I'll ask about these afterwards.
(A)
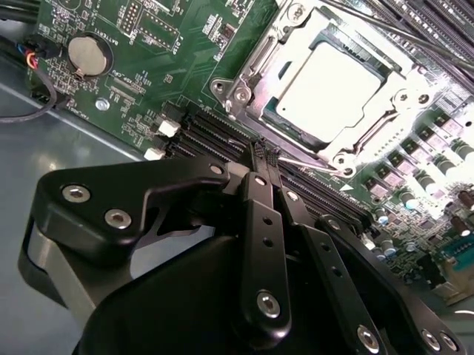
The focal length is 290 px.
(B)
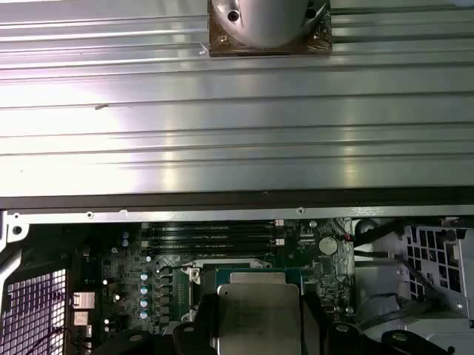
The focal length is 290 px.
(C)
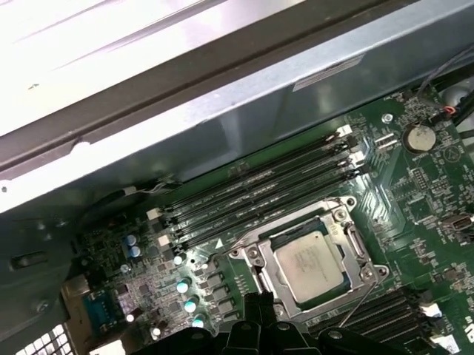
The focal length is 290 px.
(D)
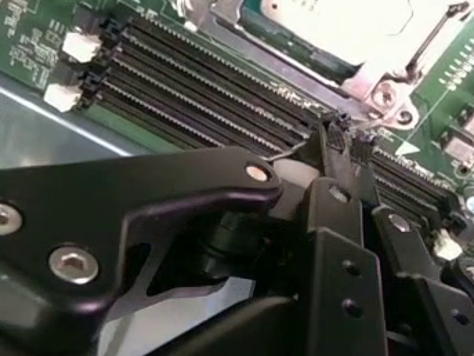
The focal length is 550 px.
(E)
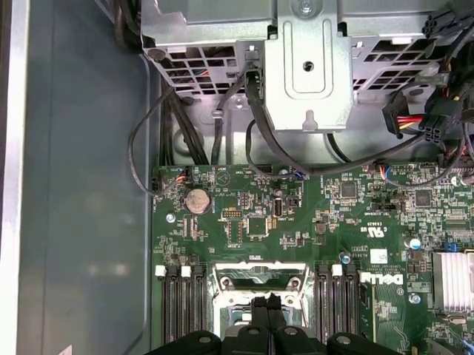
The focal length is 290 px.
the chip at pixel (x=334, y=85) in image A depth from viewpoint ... 14.7 centimetres.
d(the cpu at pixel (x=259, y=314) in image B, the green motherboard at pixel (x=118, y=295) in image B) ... 23.1 centimetres.
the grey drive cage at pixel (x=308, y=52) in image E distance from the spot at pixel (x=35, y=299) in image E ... 17.7 centimetres.
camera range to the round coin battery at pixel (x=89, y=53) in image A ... 15.0 centimetres.
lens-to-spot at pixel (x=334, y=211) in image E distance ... 23.6 centimetres.
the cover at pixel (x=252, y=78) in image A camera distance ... 15.1 centimetres.
